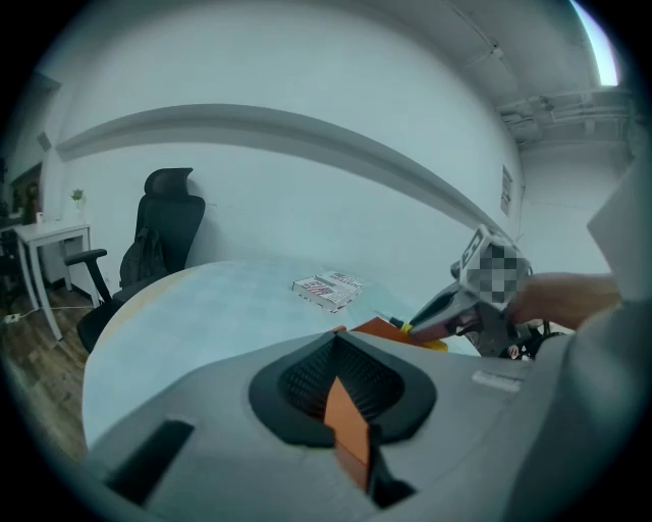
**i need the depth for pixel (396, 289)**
1.137 meters

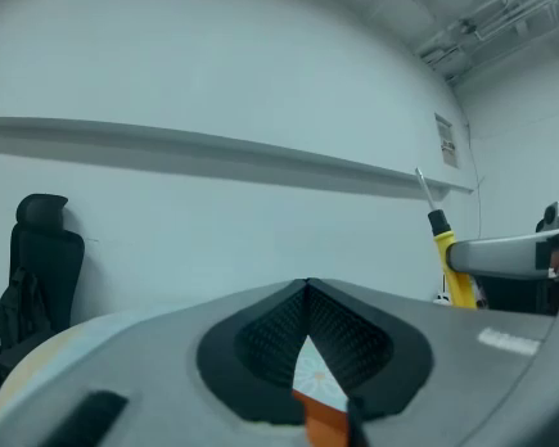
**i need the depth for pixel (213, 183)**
0.918 meters

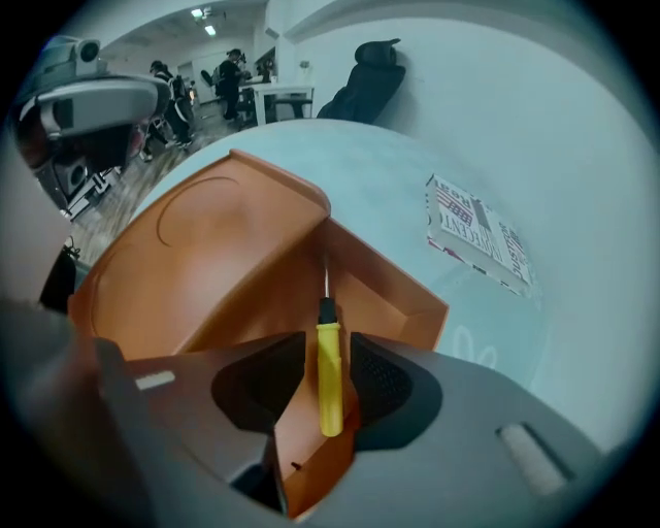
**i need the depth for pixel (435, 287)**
0.182 meters

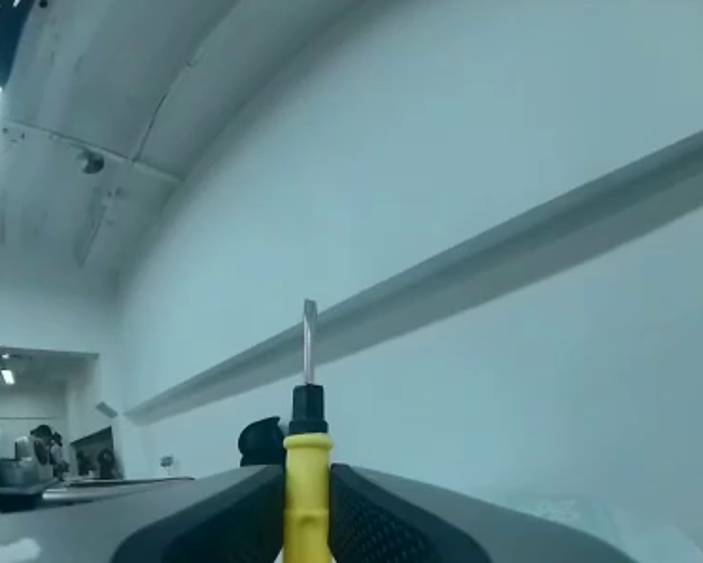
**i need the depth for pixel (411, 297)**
1.042 meters

